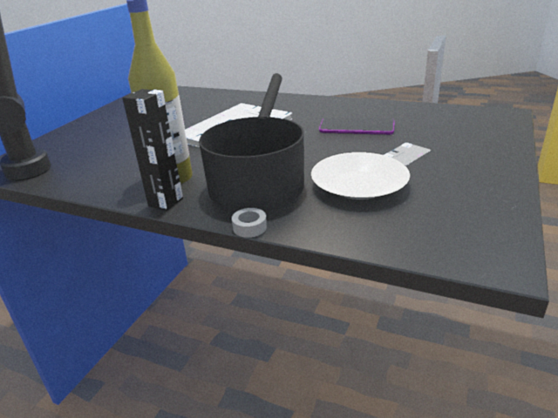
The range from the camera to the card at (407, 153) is 34.0 inches.
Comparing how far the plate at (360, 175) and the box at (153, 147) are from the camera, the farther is the plate.
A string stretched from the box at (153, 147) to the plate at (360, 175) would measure 13.7 inches.
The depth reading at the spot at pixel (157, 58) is 28.2 inches.
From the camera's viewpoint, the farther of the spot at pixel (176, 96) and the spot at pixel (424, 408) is the spot at pixel (424, 408).
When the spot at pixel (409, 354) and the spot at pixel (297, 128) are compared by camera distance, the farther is the spot at pixel (409, 354).
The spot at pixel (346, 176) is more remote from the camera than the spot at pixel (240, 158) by 4.9 inches.
